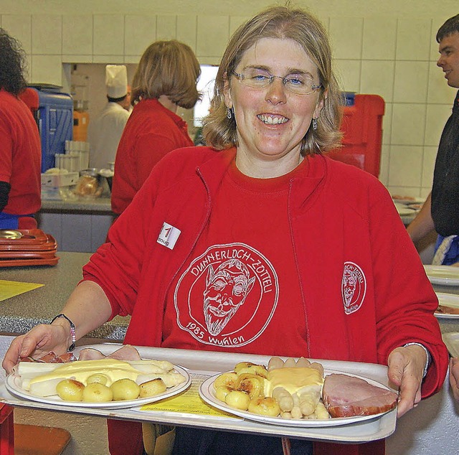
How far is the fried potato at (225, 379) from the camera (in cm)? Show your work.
Endpoints: (214, 380), (237, 378)
True size ~ 3.8 cm
Size in the image = sqrt((237 - 214)**2 + (380 - 378)**2) = 23 px
Focal length ~ 660 px
Distance from the camera = focal length * true size / size in the image = 660 * 3.8 / 23 = 109.0 cm
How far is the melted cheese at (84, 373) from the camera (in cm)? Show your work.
Endpoints: (32, 378), (139, 373)
True size ~ 18.3 cm
Size in the image = sqrt((139 - 32)**2 + (378 - 373)**2) = 107 px
Distance from the camera = focal length * true size / size in the image = 660 * 18.3 / 107 = 112.9 cm
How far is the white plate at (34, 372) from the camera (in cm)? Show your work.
Endpoints: (4, 383), (188, 387)
True size ~ 29.2 cm
Size in the image = sqrt((188 - 4)**2 + (387 - 383)**2) = 184 px
Distance from the camera = focal length * true size / size in the image = 660 * 29.2 / 184 = 104.7 cm
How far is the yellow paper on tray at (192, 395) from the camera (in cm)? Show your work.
Endpoints: (139, 408), (236, 417)
True size ~ 15.6 cm
Size in the image = sqrt((236 - 139)**2 + (417 - 408)**2) = 97 px
Distance from the camera = focal length * true size / size in the image = 660 * 15.6 / 97 = 106.1 cm
